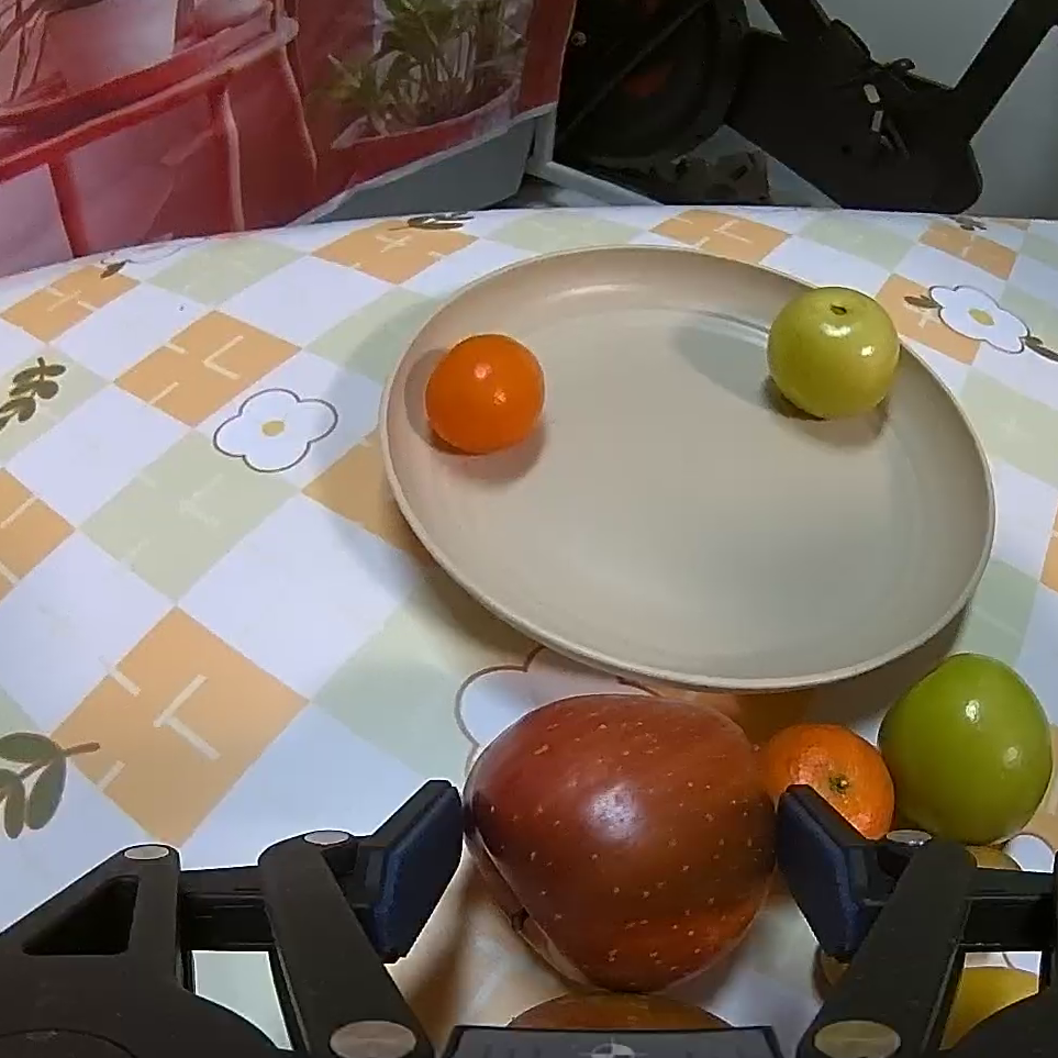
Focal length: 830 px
Cutting a strip off one side of this photo to lose the green fruit at (969, 738) but keep the red apple at (621, 817), which side should I cut, left or right?

right

Considering only the red apple at (621, 817) and the exercise bike at (670, 64), is the exercise bike at (670, 64) in the background or the foreground?

the background

In the picture, is moving to the green fruit at (969, 738) from the centre a move towards or away from the left edge?

away from

Cutting away the image from the top down, is the red apple at (621, 817) gone before the exercise bike at (670, 64)?

no

